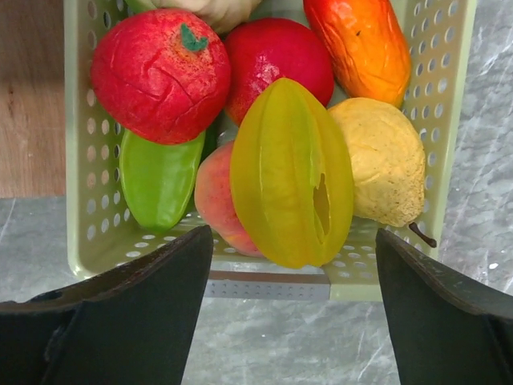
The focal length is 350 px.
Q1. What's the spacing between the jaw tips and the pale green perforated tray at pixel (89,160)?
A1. 123mm

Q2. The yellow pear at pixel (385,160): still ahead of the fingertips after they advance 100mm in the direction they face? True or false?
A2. false

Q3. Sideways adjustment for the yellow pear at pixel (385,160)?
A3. right 49mm

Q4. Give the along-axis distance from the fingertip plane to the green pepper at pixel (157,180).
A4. 60mm

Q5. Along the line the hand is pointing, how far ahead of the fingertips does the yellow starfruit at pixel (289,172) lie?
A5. 26mm

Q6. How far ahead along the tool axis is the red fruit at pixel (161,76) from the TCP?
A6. 57mm

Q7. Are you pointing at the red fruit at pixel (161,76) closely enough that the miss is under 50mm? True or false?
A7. false

